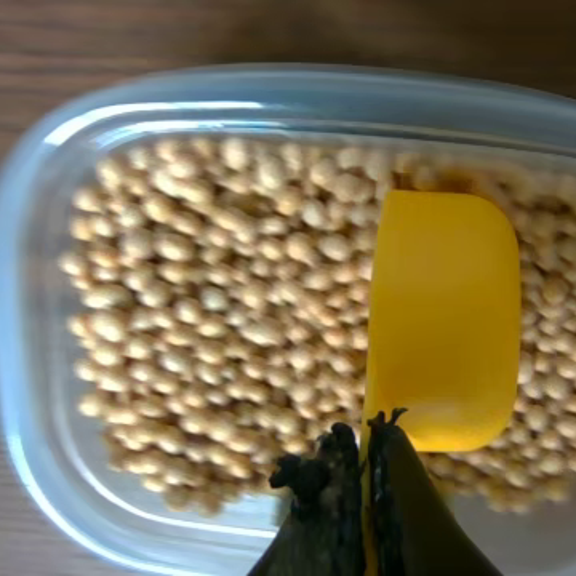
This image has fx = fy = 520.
Q: how far are the fingertips from the bright yellow scoop, in cm?
Answer: 3.3cm
